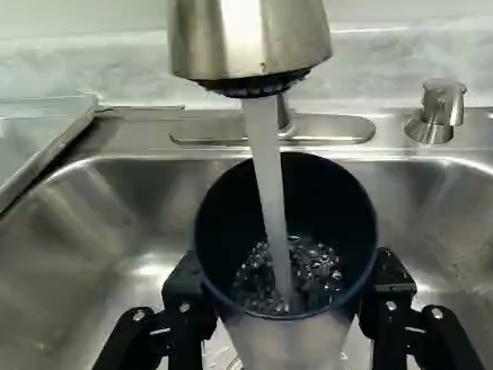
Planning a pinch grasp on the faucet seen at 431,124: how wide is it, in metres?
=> 0.045 m, roughly.
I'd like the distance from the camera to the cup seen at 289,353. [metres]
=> The depth is 0.111 m.
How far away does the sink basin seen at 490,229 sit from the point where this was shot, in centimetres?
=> Somewhere near 28.7 cm.
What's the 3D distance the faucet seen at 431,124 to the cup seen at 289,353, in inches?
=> 11.5 in
